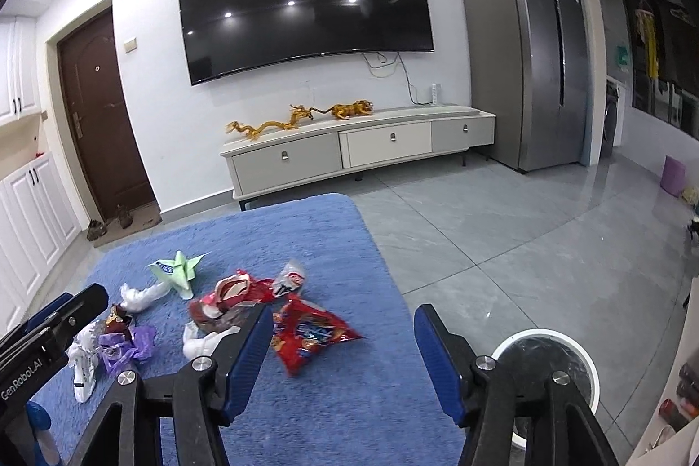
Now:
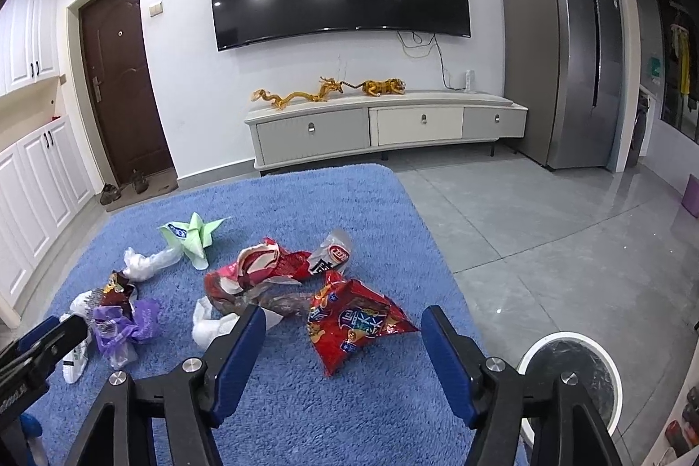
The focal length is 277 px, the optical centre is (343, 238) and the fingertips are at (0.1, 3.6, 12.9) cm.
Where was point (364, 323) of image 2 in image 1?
[316, 334]
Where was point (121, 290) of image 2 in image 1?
[121, 321]
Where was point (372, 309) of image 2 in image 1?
[321, 322]
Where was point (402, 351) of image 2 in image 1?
[350, 354]
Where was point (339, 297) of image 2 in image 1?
[290, 314]
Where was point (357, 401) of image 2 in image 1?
[314, 396]
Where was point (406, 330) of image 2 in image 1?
[353, 338]
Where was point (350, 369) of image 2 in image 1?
[308, 371]
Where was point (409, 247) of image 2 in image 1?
[359, 268]
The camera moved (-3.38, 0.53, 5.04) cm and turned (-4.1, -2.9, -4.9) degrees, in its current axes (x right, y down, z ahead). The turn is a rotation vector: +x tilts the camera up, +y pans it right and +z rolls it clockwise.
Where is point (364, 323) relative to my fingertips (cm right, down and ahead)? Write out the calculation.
Same point in image 1: (316, 334)
Lens distortion: too large to triangulate
Depth by eye ≈ 18.2 cm
Right of the camera ≈ 1.4 cm
Down from the camera ≈ 5.8 cm
Offset = (right, down, depth) − fingertips = (1.4, 5.8, 18.2) − (0.1, 3.6, 12.9) = (1.3, 2.2, 5.3) cm
Is that point where the fingertips would close? no
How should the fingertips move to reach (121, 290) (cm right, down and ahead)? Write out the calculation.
Same point in image 1: (121, 321)
Lens distortion: too large to triangulate
Depth by eye ≈ 21.7 cm
Right of the camera ≈ -23.5 cm
Down from the camera ≈ 5.5 cm
Offset = (right, down, depth) − fingertips = (-23.5, 5.5, 21.7) − (0.1, 3.6, 12.9) = (-23.6, 1.9, 8.8) cm
Is that point where the fingertips would close? no
